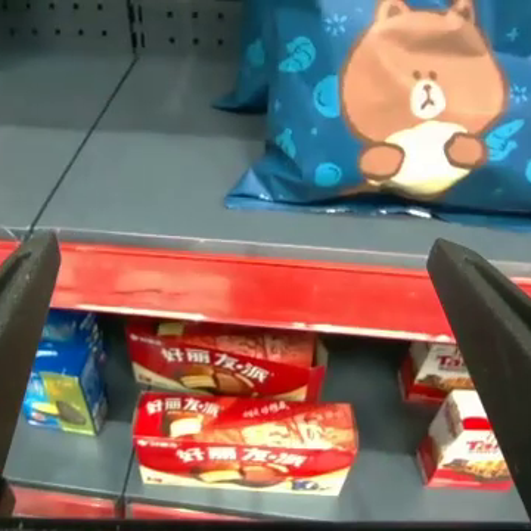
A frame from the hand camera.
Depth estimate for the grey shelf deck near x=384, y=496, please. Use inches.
23.1
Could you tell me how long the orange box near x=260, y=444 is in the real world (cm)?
24.3
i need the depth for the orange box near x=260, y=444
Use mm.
531
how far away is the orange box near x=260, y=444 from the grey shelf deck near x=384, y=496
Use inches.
7.3
